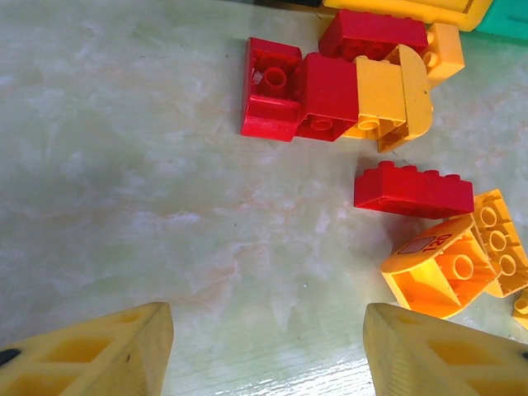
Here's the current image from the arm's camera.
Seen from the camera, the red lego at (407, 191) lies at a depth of 18.4 centimetres.
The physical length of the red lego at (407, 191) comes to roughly 7.1 centimetres.
